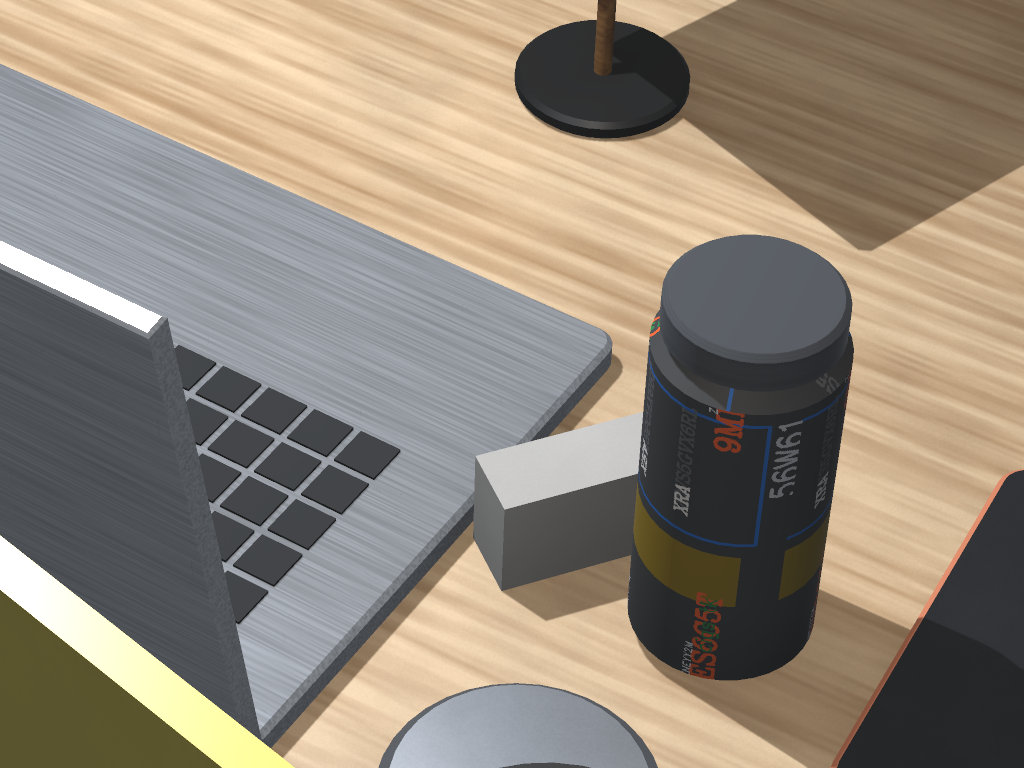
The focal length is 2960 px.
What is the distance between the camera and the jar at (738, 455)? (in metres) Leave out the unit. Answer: 0.860
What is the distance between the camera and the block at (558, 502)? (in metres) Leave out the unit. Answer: 0.942
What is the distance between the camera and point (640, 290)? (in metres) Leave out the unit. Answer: 1.068
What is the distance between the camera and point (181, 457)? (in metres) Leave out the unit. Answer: 0.781
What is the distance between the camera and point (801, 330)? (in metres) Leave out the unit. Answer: 0.844
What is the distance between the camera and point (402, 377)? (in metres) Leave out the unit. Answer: 1.015
